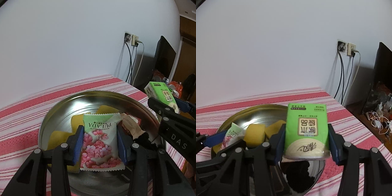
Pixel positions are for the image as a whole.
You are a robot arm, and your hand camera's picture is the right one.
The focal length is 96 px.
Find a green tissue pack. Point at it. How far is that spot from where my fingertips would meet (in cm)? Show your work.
Where the fingertips would meet: pixel (307, 127), depth ≈ 12.9 cm
Green tissue pack: pixel (306, 127), depth ≈ 10.7 cm
Ahead = object depth - fingertip depth = 10.7 - 12.9 = -2.2 cm
Right of the fingertips ≈ -0.1 cm
Down from the fingertips ≈ -0.5 cm
Total distance = sqrt(ahead^2 + right^2 + down^2) = sqrt((-2.2)^2 + (-0.1)^2 + (-0.5)^2) = 2.3 cm
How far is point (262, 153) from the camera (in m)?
0.07
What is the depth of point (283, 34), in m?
0.36
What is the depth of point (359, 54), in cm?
49.5
